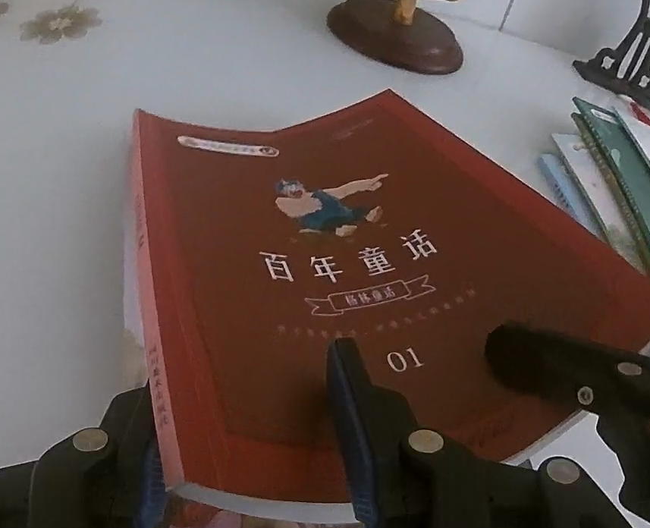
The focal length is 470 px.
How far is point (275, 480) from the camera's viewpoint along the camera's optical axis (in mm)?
91

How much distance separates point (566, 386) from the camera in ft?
0.359

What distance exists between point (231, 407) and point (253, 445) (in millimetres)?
11

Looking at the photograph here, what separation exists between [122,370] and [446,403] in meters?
0.124

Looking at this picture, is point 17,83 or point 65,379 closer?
point 65,379

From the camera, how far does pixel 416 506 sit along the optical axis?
71 millimetres

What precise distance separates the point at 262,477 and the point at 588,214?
1.019 feet

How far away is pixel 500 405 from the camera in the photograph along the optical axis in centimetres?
12.5

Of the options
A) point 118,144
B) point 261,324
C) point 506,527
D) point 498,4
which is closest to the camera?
point 506,527

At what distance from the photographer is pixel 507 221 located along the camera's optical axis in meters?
0.171

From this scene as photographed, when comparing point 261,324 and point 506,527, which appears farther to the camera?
point 261,324

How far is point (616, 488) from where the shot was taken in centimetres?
19.0

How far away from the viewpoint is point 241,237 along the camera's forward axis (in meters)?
0.172

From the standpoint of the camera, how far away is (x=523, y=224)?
0.166 meters

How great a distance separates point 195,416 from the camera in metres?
0.092

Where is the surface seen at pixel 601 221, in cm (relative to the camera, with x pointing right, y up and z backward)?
(20.2, 2.6, -29.4)

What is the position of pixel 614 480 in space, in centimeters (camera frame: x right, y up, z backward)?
(15.8, -11.5, -19.3)

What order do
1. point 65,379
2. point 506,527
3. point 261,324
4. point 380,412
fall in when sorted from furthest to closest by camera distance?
point 65,379 → point 261,324 → point 380,412 → point 506,527

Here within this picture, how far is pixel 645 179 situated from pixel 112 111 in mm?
406

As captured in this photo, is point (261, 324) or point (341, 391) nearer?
point (341, 391)

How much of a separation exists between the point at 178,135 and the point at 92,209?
0.059 metres

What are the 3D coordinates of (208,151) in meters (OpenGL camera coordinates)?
(-0.056, 0.055, -0.218)

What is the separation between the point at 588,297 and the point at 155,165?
7.06 inches
